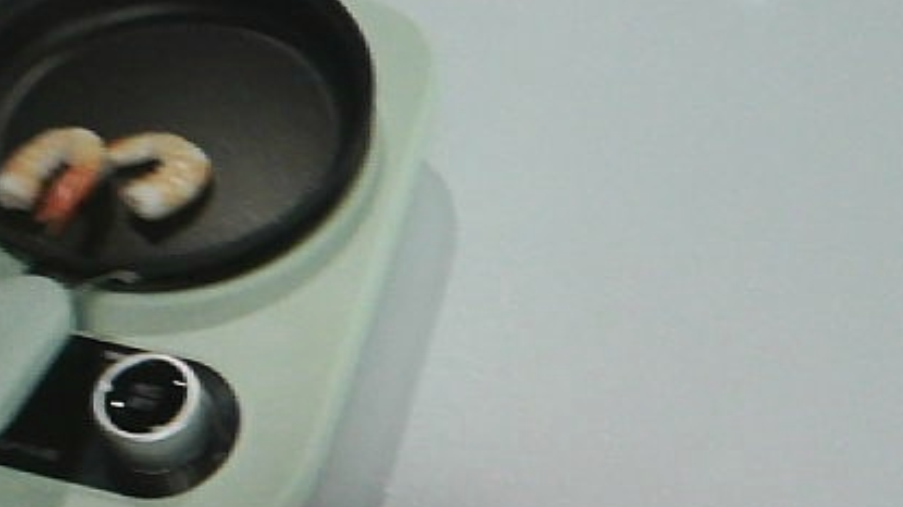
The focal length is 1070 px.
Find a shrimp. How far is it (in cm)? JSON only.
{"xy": [172, 183], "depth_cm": 39.4}
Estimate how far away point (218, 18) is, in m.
0.45
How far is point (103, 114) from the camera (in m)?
0.43
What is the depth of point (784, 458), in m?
0.41
